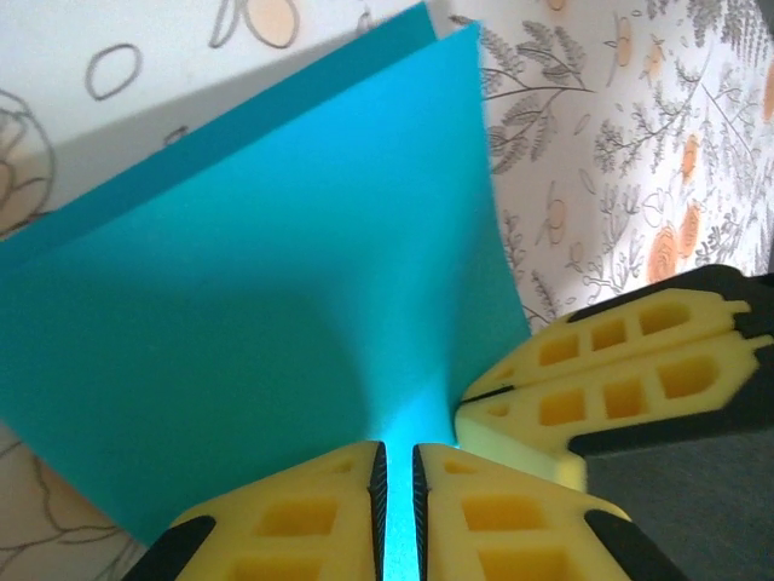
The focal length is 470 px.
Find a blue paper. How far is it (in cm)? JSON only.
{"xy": [292, 293], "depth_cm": 7.9}
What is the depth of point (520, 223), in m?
0.128
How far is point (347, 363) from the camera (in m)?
0.091
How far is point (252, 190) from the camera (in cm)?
7.1
